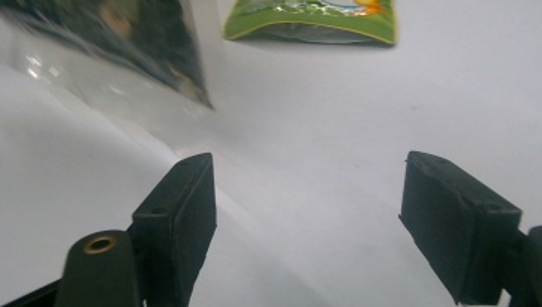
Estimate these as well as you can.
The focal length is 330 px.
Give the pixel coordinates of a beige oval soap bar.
I can't tell, because I don't see any beige oval soap bar.

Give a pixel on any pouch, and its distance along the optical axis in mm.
(318, 0), 268 mm

